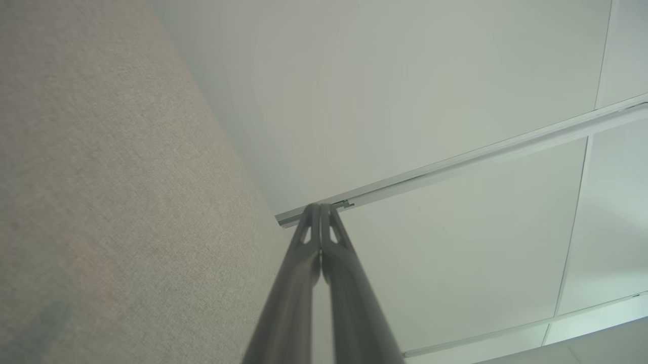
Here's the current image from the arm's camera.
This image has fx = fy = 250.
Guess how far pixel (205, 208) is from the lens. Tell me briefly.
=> Maybe 26.8 centimeters.
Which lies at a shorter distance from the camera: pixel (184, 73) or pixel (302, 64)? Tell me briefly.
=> The closer one is pixel (184, 73).
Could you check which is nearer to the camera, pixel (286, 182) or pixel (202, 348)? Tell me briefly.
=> Pixel (202, 348) is closest.
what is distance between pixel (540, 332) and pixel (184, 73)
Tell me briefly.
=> Roughly 180.6 centimeters in a straight line.
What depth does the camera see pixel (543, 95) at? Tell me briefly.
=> Roughly 63.4 centimeters from the viewpoint.
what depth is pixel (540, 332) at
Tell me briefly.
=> Roughly 121.4 centimeters from the viewpoint.
